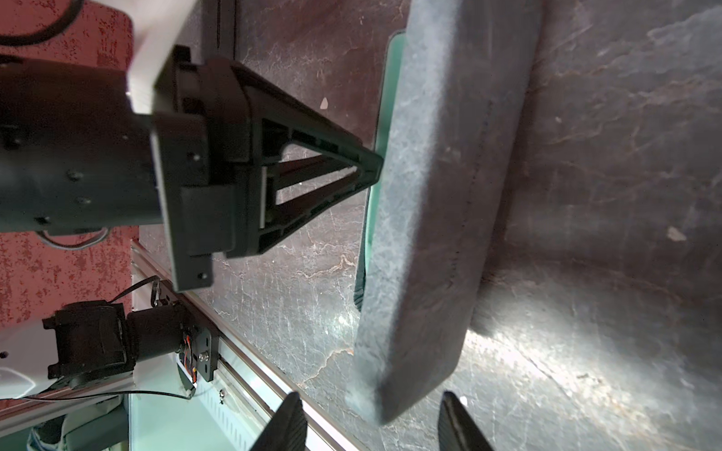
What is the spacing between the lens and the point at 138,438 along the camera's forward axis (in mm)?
691

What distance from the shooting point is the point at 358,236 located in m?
0.226

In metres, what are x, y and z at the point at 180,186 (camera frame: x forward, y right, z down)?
(0.097, -0.056, -0.011)

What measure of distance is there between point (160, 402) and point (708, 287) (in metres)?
0.731

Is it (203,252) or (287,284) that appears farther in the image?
(287,284)

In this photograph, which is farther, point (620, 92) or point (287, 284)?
point (287, 284)

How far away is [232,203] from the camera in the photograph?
0.108 m

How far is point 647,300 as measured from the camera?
4.76 inches

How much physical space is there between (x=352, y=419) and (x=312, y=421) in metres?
0.055

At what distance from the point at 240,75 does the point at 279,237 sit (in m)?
0.069

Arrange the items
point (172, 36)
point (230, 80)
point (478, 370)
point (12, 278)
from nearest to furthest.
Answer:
1. point (172, 36)
2. point (230, 80)
3. point (478, 370)
4. point (12, 278)

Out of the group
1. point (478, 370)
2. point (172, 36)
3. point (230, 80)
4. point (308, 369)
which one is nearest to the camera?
point (172, 36)

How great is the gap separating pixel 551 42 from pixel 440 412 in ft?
0.512

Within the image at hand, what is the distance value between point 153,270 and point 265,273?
370mm

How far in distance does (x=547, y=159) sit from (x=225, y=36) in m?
0.328

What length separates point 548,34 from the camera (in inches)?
5.64

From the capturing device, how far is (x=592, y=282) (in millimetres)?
133

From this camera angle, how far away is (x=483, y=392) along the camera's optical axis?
0.544 feet

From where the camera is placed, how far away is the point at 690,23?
0.369 feet

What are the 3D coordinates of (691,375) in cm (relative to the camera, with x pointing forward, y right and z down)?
(11.2, 12.8, 5.4)

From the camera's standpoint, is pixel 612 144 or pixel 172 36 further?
pixel 612 144

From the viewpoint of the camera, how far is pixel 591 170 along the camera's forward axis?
0.436ft

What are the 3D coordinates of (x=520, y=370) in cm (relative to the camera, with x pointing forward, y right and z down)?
(15.3, 8.3, 7.0)
